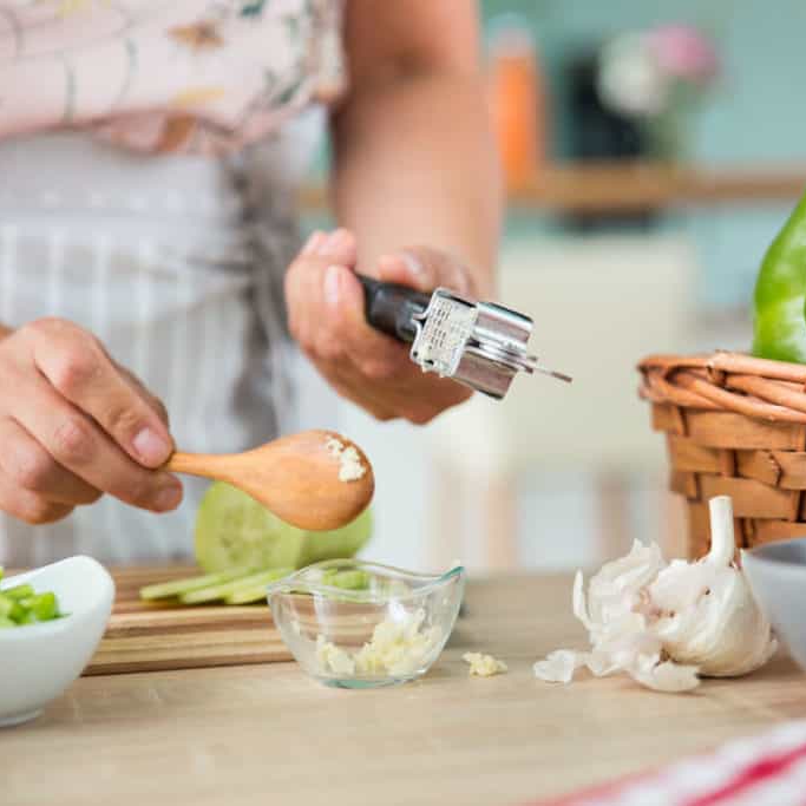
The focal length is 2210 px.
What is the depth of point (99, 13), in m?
1.111
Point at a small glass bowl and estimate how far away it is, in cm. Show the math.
Position in the image: (365, 620)
Edges: (275, 620), (456, 617)
Span in pixels = √((456 − 275)² + (620 − 617)²) = 181 px
Physical span ≈ 7.0 cm
Depth = focal length × physical span / span in pixels = 2210 × 7.0 / 181 = 85.5 cm
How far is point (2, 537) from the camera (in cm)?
113.7
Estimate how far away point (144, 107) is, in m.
1.137
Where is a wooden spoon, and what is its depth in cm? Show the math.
Position in the image: (292, 479)
Edges: (169, 459), (372, 491)
Span in pixels = √((372 − 169)² + (491 − 459)²) = 206 px
Physical span ≈ 8.2 cm
Depth = focal length × physical span / span in pixels = 2210 × 8.2 / 206 = 88.0 cm
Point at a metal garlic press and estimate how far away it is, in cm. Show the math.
Position in the image: (456, 335)
Edges: (365, 296), (570, 381)
Span in pixels = √((570 − 365)² + (381 − 296)²) = 222 px
Physical span ≈ 8.9 cm
Depth = focal length × physical span / span in pixels = 2210 × 8.9 / 222 = 88.6 cm
